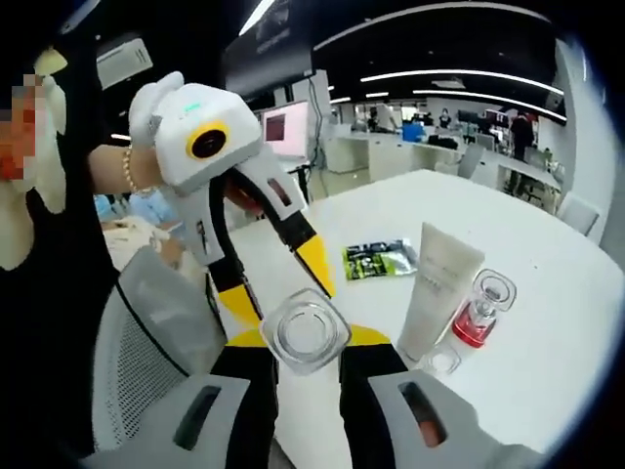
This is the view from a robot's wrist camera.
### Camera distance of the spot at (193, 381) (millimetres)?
50 mm

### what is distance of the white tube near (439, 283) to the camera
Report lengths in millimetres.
143 mm

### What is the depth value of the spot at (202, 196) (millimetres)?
142 mm

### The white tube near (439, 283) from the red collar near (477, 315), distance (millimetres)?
44 mm

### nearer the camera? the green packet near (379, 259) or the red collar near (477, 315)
the red collar

